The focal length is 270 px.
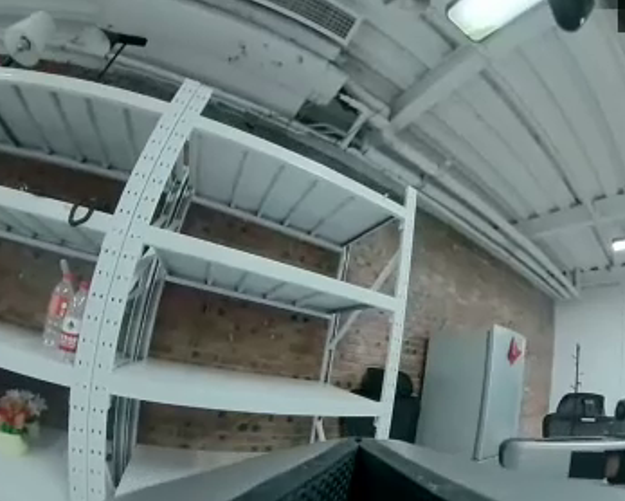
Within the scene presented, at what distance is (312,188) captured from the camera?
46.57 inches

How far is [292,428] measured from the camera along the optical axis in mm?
1344

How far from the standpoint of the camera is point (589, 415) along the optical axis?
34.52 inches

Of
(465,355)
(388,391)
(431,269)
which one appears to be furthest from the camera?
(431,269)

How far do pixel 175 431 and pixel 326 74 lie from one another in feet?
6.542

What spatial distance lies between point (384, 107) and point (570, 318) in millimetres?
4053

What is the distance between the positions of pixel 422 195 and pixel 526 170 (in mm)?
976

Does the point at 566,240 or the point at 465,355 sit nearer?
the point at 465,355

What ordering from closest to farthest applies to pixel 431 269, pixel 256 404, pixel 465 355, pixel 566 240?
pixel 256 404 → pixel 465 355 → pixel 431 269 → pixel 566 240

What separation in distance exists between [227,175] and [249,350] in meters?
0.878

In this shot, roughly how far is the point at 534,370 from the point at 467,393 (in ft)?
7.521

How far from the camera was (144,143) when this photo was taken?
3.533 feet

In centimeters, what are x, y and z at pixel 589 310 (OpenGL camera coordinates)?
(402.9, -66.9, -271.5)

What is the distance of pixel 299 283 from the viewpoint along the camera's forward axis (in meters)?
0.886

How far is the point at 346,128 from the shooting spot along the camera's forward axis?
1.926 metres

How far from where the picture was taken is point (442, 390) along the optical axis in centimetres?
151.4

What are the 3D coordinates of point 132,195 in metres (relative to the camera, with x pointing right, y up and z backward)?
(-0.520, 0.175, -0.745)

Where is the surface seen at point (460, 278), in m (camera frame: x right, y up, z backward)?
(1.339, -0.216, -2.247)

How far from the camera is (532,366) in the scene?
99.90 inches

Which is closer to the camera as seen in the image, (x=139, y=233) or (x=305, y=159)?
(x=139, y=233)

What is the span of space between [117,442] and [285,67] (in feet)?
6.607

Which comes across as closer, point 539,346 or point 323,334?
point 323,334

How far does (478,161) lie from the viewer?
2.017 m
